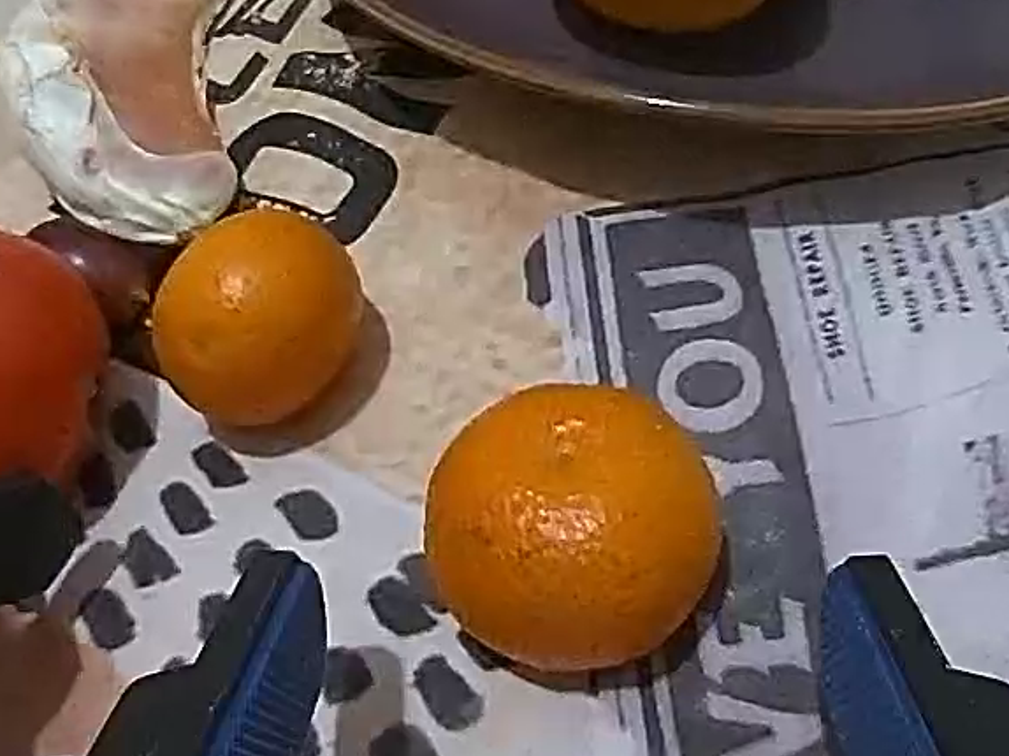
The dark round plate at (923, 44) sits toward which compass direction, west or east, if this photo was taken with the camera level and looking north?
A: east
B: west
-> A
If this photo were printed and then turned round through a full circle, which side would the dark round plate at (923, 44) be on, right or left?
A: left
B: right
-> B
